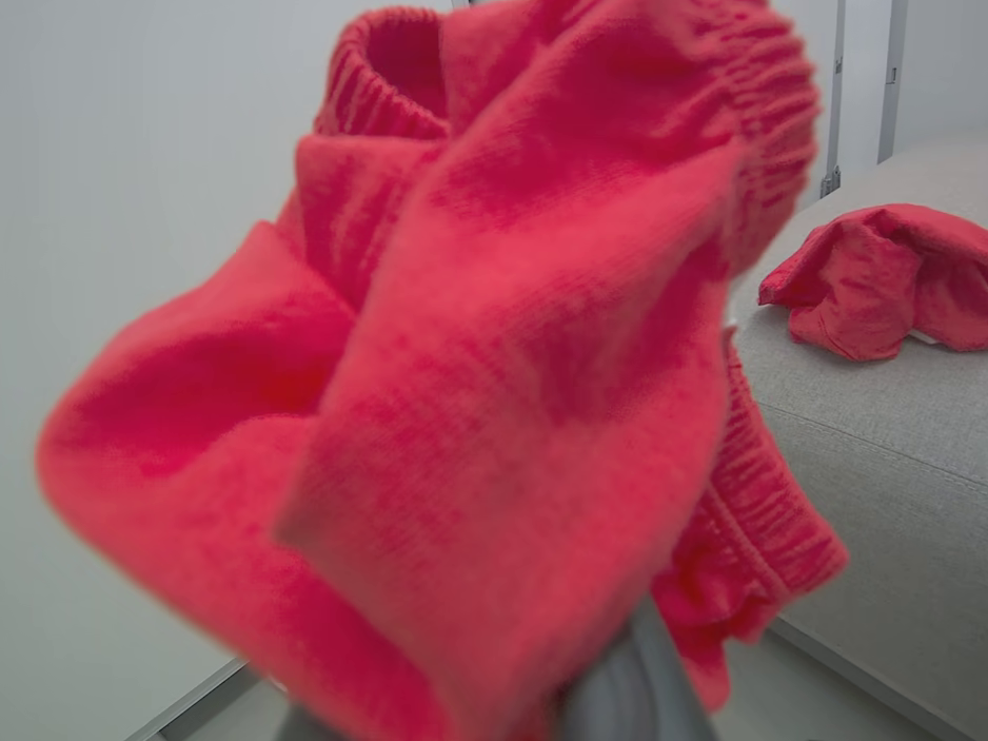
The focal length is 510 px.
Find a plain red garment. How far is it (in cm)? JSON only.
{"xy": [901, 270], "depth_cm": 38.3}
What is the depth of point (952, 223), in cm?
36.7
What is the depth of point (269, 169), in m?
0.526
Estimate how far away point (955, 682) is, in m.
0.359
